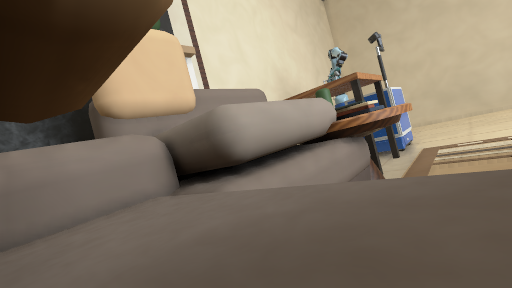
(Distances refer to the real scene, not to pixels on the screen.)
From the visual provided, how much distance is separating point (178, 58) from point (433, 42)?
15.166ft

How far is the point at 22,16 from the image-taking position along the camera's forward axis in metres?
0.11

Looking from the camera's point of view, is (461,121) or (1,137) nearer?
(1,137)

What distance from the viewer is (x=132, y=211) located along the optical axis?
584 millimetres

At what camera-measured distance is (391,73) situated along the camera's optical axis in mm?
4555

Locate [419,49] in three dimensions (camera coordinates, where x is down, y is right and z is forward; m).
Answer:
(-1.641, 2.840, 4.219)

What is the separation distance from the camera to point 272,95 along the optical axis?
3.20 metres

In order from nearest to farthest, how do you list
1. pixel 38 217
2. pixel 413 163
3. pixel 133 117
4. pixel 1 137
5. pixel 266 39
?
pixel 38 217, pixel 133 117, pixel 1 137, pixel 413 163, pixel 266 39

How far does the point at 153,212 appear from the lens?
0.50 m

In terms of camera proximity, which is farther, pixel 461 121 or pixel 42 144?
pixel 461 121

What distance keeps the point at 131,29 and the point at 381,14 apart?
5.48 m

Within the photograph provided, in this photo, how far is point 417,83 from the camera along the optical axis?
432.3cm

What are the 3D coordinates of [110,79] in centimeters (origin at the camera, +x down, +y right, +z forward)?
(-25.0, -56.4, 94.2)

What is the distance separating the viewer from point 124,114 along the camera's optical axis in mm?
977

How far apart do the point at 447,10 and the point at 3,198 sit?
5437 mm

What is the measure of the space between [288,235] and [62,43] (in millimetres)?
204

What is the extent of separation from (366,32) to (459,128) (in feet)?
8.50

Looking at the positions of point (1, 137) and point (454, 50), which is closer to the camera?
point (1, 137)

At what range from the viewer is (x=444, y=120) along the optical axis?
416.8 cm

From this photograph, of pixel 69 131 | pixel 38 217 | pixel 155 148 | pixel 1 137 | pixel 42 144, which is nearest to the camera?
pixel 38 217

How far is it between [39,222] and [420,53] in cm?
526.7

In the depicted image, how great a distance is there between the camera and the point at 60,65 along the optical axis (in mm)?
145

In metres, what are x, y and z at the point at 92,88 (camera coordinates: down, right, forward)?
(-0.050, -0.146, 0.217)
